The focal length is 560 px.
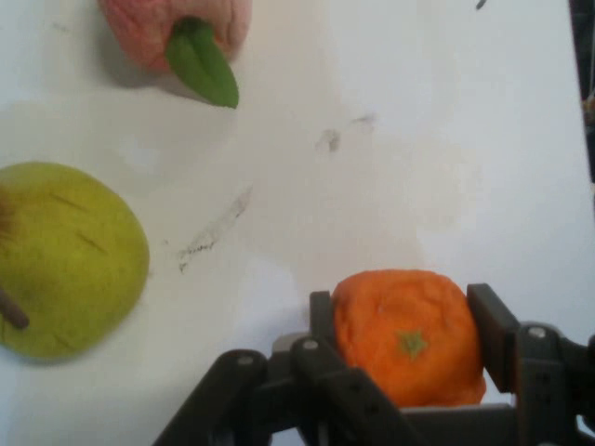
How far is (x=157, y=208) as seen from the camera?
26.6cm

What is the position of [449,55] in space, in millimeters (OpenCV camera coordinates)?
(75, -83, 282)

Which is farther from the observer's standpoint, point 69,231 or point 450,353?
point 69,231

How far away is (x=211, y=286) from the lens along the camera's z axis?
0.263m

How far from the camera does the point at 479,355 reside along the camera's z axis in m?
0.158

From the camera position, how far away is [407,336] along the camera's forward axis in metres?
0.156

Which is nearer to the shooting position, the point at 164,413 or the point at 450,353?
the point at 450,353

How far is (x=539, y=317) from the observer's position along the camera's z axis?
0.267 m

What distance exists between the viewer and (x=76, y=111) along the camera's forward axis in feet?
0.888

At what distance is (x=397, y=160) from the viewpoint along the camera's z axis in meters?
0.274

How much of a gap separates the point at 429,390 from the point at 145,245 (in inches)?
4.98

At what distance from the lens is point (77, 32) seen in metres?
0.276

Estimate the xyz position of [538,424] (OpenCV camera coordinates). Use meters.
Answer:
(0.042, 0.035, 0.099)

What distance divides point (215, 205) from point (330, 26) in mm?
107

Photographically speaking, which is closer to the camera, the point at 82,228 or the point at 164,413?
the point at 82,228

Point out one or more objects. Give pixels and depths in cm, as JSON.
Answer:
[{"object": "tangerine", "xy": [409, 335], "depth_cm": 15.6}, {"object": "pear", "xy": [66, 260], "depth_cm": 19.4}]

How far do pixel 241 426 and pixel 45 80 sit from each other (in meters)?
0.217

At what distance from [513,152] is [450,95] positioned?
0.137ft
